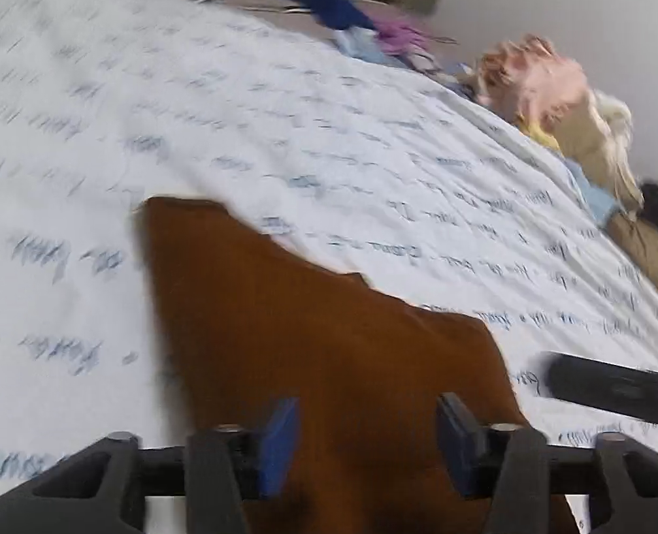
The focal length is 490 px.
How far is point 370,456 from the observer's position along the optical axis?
21.9 centimetres

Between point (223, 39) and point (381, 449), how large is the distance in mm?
550

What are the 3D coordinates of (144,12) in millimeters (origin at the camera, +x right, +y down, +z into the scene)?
(-247, -332, 544)

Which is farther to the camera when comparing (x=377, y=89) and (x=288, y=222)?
(x=377, y=89)

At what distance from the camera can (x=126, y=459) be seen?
0.083 m

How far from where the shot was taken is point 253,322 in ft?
0.821

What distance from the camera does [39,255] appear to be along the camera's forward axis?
252mm

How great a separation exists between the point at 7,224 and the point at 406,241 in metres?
0.329

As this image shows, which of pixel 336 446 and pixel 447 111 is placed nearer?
pixel 336 446

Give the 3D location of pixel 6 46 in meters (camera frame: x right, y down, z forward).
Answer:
(-0.320, -0.219, 0.367)

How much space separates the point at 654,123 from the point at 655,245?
5.398ft

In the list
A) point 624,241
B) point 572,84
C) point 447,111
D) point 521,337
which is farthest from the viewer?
point 572,84

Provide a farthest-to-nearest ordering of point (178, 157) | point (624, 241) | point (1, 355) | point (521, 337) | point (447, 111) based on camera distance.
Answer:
point (447, 111) → point (624, 241) → point (521, 337) → point (178, 157) → point (1, 355)

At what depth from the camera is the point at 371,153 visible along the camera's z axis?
542 millimetres

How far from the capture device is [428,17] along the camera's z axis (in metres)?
2.258

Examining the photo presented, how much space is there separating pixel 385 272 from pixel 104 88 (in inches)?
11.94

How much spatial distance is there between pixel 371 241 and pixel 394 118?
0.962 ft

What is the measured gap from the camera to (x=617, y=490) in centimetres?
6.7

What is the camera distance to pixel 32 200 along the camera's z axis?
27.1 cm

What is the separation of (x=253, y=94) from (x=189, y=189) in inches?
8.49

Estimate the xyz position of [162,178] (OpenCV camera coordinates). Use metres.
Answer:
(-0.125, -0.066, 0.346)

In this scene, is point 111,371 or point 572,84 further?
point 572,84

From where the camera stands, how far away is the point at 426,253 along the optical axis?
44.5 centimetres
